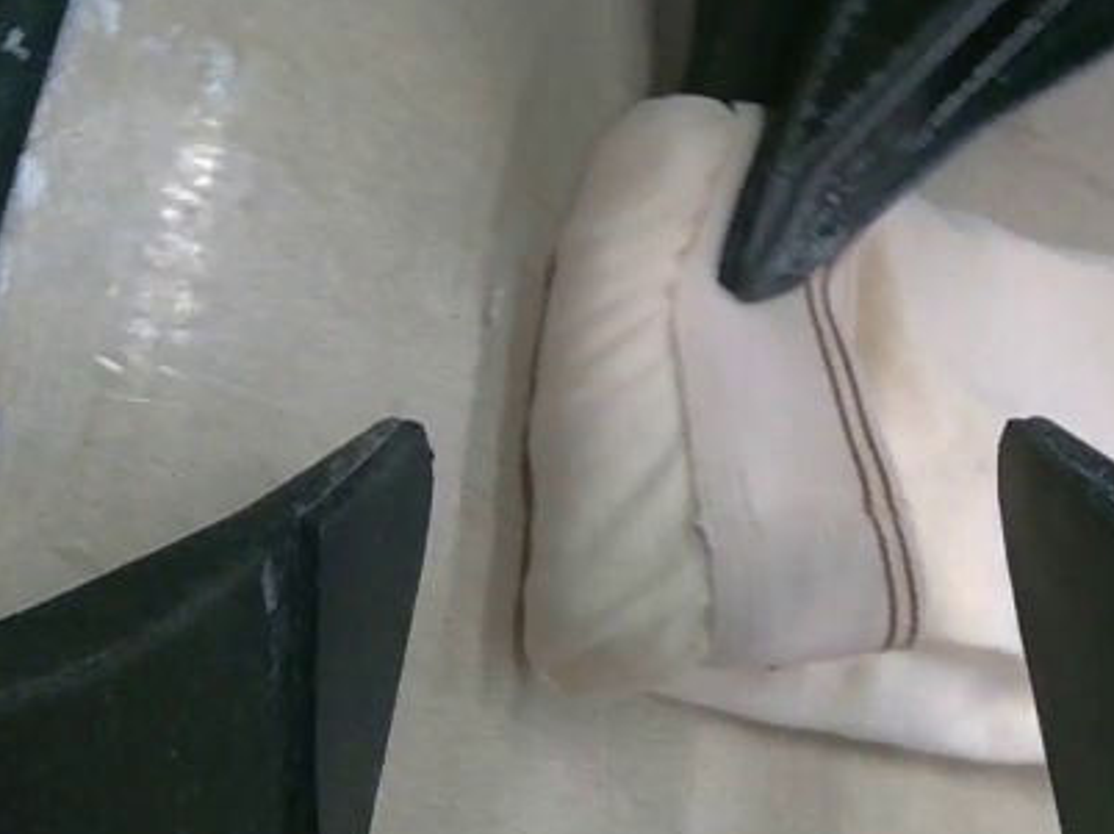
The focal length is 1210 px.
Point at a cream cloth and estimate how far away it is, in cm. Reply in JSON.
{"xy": [766, 577], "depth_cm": 16.4}
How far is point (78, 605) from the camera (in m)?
0.089
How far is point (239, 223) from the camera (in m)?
0.159
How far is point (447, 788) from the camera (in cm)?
16.1
